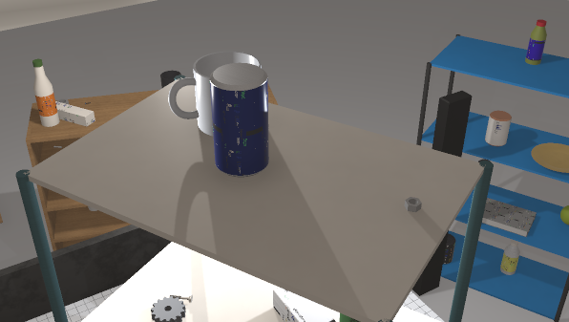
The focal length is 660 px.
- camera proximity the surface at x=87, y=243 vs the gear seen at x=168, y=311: The gear seen at x=168, y=311
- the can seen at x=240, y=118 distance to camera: 29.2 inches
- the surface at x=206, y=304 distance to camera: 39.5 inches
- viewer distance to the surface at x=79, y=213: 100.1 inches
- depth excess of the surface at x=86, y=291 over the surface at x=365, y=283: 30.3 inches
